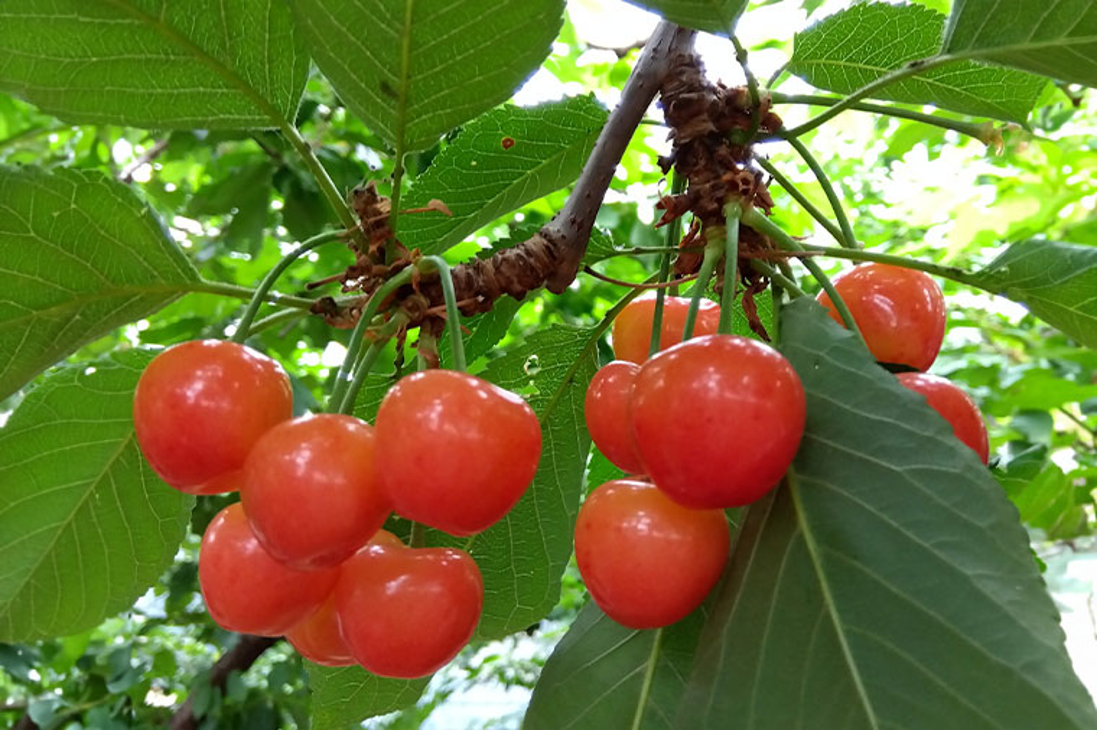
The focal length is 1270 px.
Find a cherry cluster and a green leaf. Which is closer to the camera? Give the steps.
Cherry cluster: pixel (337, 502), depth: about 15.7 cm
Green leaf: pixel (501, 168), depth: about 23.4 cm
Compare the depths: 15.7 < 23.4
Answer: cherry cluster
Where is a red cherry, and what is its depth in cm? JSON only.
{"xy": [718, 420], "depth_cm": 15.0}
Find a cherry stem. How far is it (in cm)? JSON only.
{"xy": [666, 266], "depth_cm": 19.8}
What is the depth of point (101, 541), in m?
0.219
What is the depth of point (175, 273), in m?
0.198
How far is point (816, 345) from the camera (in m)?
0.163
